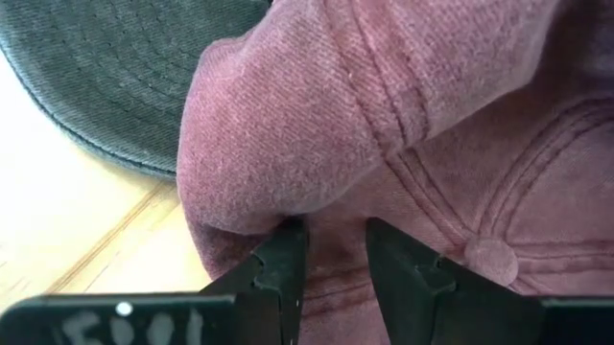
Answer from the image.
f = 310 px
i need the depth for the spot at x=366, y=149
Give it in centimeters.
around 7.3 cm
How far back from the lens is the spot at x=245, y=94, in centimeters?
around 7.3 cm
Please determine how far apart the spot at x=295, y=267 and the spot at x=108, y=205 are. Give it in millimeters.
around 58 mm
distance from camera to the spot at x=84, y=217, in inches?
around 3.4 in
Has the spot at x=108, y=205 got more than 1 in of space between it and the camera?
yes
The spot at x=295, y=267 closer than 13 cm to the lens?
yes
